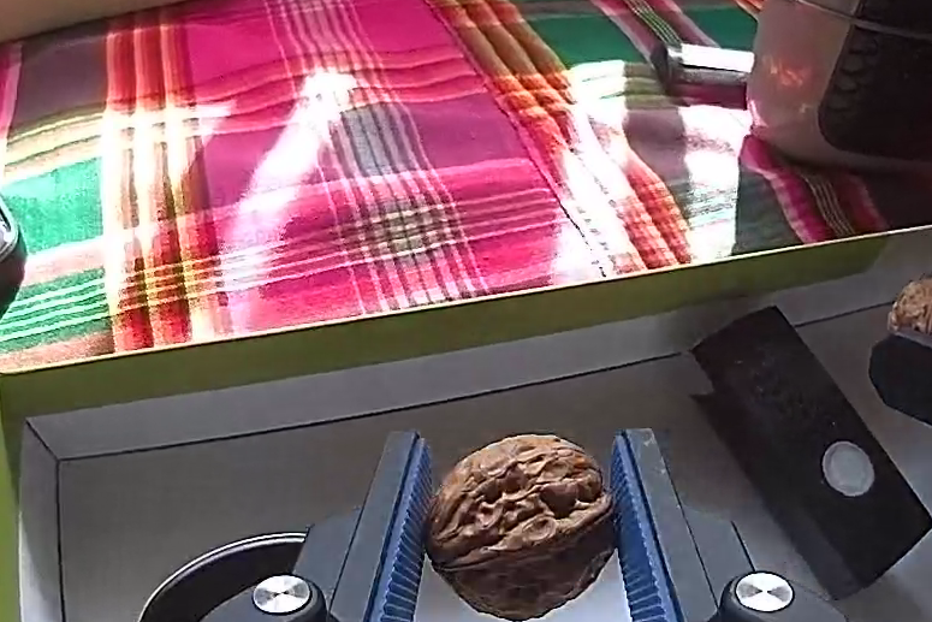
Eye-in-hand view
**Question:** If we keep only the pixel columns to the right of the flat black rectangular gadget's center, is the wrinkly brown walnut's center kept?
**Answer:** No.

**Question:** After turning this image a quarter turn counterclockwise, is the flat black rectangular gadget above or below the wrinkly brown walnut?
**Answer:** Above.

